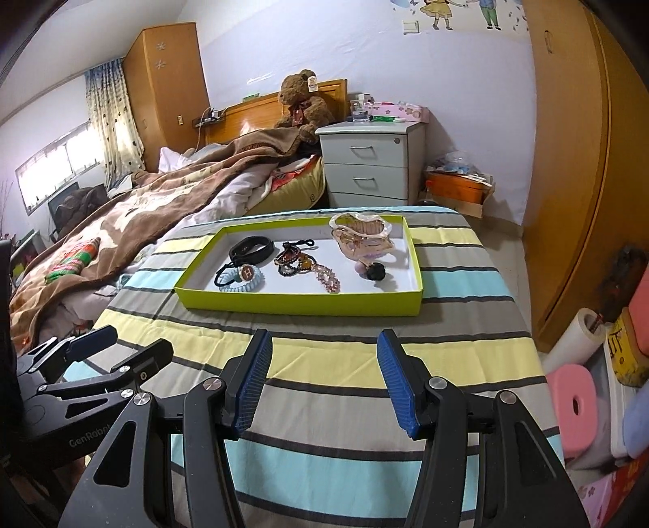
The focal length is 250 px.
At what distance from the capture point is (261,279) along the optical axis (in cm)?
30.2

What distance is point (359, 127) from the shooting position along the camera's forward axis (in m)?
0.896

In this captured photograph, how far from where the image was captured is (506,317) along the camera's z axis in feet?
0.665

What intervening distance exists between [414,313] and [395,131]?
83.5 centimetres

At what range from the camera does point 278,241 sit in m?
0.370

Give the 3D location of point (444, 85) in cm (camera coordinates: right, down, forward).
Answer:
(62.7, -96.5, 89.8)

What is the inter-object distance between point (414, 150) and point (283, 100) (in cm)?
71.1

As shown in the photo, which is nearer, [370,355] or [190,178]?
[370,355]

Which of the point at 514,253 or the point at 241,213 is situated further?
the point at 514,253

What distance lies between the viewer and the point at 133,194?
138.2 cm

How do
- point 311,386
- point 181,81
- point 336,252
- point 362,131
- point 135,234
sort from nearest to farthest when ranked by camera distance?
1. point 311,386
2. point 336,252
3. point 135,234
4. point 362,131
5. point 181,81

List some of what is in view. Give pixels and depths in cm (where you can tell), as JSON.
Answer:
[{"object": "light blue coil hair tie", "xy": [254, 280]}, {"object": "beaded bracelet", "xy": [293, 260]}, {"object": "wooden wardrobe", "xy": [576, 163]}, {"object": "black band", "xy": [250, 248]}, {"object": "lime-green tray", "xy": [300, 304], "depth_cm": 23.6}]

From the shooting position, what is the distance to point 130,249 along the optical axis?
0.561 m

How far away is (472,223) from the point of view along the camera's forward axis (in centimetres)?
103.6

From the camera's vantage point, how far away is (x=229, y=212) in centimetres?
73.7

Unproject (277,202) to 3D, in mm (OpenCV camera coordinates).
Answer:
(-178, -276, 946)

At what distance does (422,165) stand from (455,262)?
1044 millimetres

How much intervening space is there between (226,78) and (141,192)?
119.7cm
